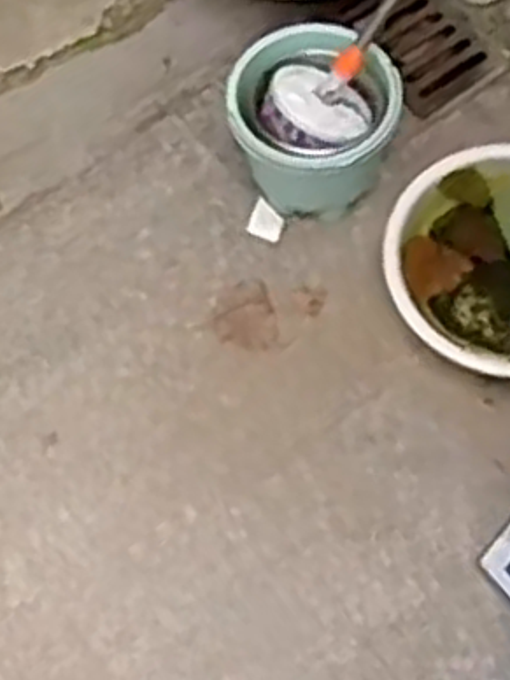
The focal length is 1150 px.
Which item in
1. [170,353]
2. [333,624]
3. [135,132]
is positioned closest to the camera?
[333,624]

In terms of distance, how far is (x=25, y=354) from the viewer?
1.709 metres

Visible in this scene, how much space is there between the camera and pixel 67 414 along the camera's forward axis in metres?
1.664

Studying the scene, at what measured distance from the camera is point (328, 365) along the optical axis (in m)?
1.663

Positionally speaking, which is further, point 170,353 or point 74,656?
point 170,353

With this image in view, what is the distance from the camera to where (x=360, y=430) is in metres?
1.627

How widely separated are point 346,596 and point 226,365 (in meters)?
0.376

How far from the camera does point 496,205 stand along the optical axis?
1.687 m

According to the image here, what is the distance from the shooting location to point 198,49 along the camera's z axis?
188.5 cm

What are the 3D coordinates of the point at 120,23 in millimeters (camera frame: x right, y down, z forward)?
(-226, -531, 1901)

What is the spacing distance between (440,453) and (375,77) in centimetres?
55.0

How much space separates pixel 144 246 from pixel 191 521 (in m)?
0.437

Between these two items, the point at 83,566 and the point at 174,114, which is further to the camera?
the point at 174,114

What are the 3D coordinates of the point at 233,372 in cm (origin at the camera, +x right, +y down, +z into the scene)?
(-3.0, 4.6, 167.1)

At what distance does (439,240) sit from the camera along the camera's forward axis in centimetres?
164.6

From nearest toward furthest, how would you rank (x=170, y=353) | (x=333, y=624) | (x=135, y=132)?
(x=333, y=624) → (x=170, y=353) → (x=135, y=132)

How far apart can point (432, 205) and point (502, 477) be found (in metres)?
0.405

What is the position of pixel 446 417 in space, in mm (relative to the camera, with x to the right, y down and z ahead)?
(270, 109, 1622)

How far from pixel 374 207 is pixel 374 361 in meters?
0.243

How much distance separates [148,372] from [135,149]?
1.288 ft

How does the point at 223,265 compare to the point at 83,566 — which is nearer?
the point at 83,566

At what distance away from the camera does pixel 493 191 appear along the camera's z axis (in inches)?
66.69

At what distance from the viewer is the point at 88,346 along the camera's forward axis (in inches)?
67.08
